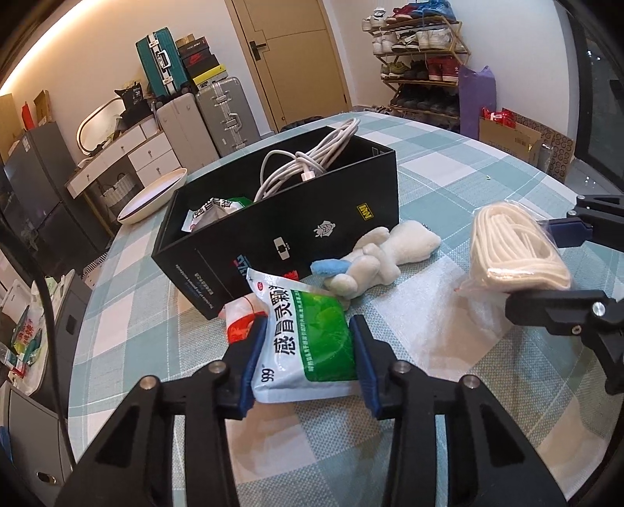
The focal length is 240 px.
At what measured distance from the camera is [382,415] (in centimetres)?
6.5

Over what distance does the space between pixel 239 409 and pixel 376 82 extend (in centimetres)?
243.9

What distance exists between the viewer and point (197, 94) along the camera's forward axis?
1.291m

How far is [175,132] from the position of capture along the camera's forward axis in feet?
4.480

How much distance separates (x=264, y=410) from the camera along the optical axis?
119 millimetres

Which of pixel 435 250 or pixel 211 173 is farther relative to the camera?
pixel 211 173

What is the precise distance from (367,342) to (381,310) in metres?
0.057

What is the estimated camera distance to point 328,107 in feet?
7.110

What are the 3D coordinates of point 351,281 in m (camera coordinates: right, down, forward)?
(0.024, 0.013, 0.140)

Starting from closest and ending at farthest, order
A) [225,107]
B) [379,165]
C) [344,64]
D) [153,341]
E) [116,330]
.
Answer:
1. [379,165]
2. [153,341]
3. [116,330]
4. [225,107]
5. [344,64]

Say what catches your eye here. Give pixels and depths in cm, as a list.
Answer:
- green sachet (302, 335): 11.0 cm
- box (281, 218): 14.7 cm

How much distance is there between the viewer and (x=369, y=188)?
0.157 meters

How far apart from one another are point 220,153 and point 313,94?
118.4cm

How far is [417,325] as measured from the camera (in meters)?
0.134

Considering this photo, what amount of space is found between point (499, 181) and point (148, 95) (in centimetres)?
210.9

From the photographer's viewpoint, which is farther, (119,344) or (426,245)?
(119,344)

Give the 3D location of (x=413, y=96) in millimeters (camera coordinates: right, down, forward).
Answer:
(725, -1154, 1297)

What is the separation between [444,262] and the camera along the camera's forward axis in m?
0.161
